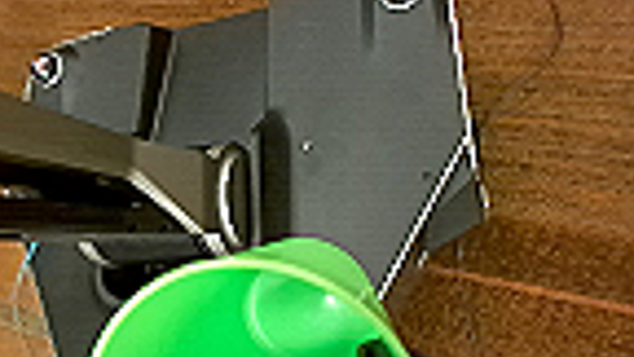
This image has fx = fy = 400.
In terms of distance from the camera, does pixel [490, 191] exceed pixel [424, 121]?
yes
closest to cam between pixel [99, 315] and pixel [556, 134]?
pixel [99, 315]
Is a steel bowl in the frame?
no
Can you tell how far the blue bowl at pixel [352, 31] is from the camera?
I can't see the blue bowl here.
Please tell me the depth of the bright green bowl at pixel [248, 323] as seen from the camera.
17.9 cm
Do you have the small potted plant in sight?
no
